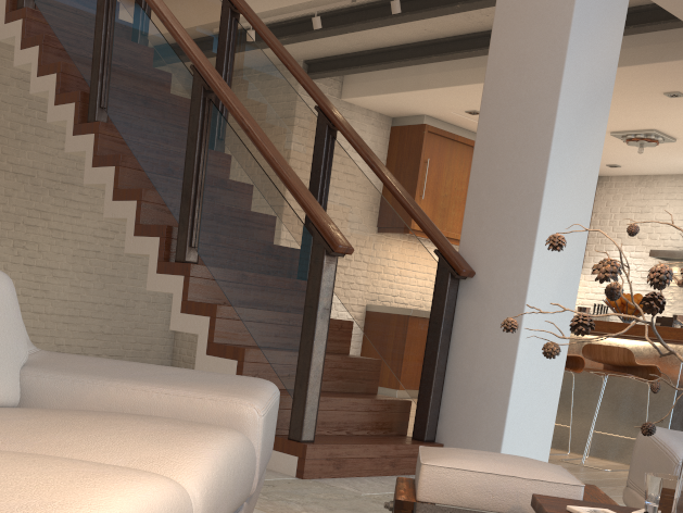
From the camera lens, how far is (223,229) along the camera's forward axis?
4860 mm

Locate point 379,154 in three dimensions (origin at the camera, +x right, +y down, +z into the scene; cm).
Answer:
(37, -100, 1028)

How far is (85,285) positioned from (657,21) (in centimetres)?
555

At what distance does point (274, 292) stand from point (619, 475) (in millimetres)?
2636

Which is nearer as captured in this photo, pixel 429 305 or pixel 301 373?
pixel 301 373

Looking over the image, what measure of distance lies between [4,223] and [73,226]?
0.73 meters

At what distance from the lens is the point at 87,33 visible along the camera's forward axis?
5958 millimetres

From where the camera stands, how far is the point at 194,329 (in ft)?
15.9

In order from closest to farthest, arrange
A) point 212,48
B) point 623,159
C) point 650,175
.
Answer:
point 212,48, point 623,159, point 650,175

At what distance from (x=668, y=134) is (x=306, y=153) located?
5194 mm

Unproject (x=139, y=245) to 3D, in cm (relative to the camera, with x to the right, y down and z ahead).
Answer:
(-111, -7, 528)

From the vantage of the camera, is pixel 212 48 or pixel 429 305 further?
pixel 212 48

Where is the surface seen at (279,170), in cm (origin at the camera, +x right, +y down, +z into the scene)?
(-29, -38, 455)

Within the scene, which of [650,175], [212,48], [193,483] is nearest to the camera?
[193,483]

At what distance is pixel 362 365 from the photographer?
5161 mm

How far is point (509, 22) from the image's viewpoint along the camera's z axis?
504 cm

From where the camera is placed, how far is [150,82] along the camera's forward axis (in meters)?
5.44

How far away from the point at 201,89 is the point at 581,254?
82.1 inches

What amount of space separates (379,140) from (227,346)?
5.89 m

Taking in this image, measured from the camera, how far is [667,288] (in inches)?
456

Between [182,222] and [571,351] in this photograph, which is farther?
[571,351]

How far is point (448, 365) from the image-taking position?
4.96 m

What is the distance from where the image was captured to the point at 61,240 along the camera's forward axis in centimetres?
937
